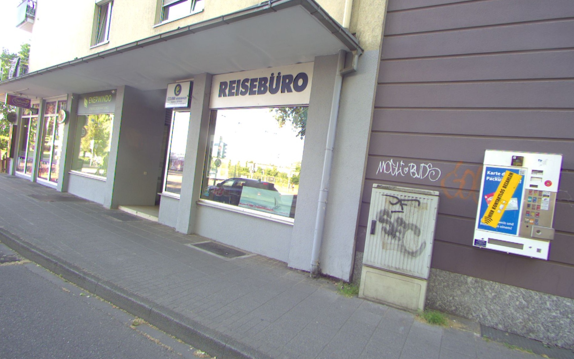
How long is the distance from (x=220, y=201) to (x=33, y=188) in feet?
27.9

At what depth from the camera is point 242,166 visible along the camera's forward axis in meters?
10.1

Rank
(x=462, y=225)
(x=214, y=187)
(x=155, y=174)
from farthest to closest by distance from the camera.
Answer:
(x=155, y=174) > (x=214, y=187) > (x=462, y=225)

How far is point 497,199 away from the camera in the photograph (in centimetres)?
339

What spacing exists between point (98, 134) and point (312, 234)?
31.4 ft

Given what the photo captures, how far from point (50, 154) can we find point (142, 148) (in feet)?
17.6

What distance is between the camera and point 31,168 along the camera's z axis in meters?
13.3

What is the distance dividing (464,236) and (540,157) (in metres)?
1.11

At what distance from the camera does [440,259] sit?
3842 mm

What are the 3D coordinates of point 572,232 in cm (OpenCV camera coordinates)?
(297, 53, 328)

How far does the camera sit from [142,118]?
9.01 metres

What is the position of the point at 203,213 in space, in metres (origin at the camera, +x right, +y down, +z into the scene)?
(-1.67, 0.67, 6.46)

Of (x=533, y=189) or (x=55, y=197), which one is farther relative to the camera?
(x=55, y=197)

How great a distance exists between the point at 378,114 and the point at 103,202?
26.9 ft

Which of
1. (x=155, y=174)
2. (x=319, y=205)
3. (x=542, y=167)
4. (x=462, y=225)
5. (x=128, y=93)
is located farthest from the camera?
(x=155, y=174)

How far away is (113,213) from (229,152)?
3911 mm

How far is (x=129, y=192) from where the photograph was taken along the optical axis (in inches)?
350

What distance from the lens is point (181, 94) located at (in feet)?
22.8

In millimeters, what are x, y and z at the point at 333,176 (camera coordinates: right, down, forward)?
(666, -45, 4573)

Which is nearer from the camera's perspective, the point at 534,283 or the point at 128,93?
the point at 534,283

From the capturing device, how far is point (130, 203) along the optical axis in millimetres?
8907

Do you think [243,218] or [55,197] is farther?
[55,197]

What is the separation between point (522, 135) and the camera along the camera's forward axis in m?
3.53
